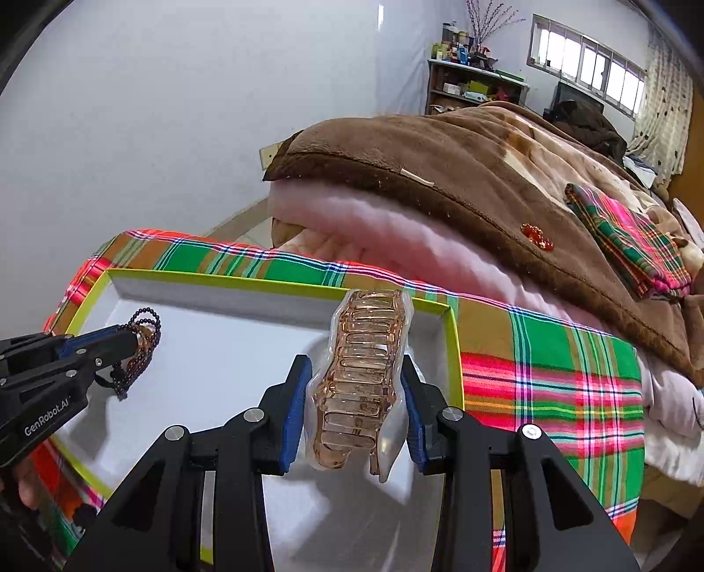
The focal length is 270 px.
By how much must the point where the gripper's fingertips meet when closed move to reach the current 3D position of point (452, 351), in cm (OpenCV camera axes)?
(5.1, -0.8, 0.0)

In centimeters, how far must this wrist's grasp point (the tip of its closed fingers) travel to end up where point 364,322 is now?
2.8

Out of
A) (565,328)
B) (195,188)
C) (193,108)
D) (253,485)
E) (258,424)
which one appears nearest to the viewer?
(253,485)

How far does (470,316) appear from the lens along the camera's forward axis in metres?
0.173

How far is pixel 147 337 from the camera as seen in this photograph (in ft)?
0.495

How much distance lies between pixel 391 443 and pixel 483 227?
242mm

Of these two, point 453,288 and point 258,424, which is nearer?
point 258,424

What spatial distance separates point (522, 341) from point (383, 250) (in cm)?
17.2

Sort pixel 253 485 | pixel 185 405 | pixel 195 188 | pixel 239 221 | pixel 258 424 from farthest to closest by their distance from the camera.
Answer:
pixel 239 221 → pixel 195 188 → pixel 185 405 → pixel 258 424 → pixel 253 485

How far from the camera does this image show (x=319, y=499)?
105 millimetres

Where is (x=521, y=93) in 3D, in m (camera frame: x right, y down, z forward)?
(1.190, -1.401, 1.191)

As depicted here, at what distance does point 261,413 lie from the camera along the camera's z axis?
0.074 metres

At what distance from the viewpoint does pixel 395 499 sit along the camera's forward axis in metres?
0.105

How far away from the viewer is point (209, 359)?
0.501 ft

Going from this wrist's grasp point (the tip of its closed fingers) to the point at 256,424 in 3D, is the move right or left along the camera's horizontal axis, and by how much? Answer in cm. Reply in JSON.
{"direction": "left", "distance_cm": 2.8}

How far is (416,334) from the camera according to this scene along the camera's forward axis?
155 mm

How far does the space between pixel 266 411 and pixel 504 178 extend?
42.7 centimetres

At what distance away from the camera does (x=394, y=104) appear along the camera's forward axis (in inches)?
53.72

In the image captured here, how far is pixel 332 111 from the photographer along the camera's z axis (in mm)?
1050

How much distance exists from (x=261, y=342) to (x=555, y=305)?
0.290 meters

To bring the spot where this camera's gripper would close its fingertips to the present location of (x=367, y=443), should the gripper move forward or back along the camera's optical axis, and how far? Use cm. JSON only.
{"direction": "back", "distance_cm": 4.4}

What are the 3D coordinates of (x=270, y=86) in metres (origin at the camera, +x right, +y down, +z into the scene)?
(-0.291, -0.762, 0.739)

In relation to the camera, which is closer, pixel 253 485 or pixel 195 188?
pixel 253 485

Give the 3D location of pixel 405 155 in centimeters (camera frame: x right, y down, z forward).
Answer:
(6.7, -17.0, 29.3)

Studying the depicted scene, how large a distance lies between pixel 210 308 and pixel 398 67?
5.767ft

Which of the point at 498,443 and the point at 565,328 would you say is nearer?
the point at 498,443

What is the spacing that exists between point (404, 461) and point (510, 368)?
9.0 centimetres
